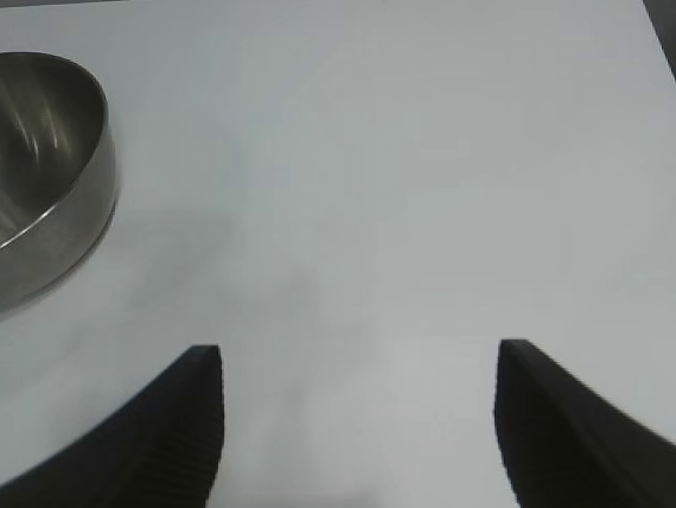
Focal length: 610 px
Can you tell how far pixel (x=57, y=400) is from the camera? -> 348 mm
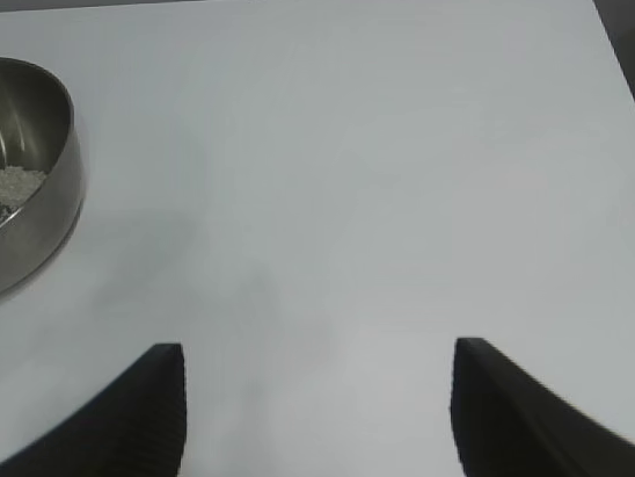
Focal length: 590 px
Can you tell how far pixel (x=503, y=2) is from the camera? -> 592 mm
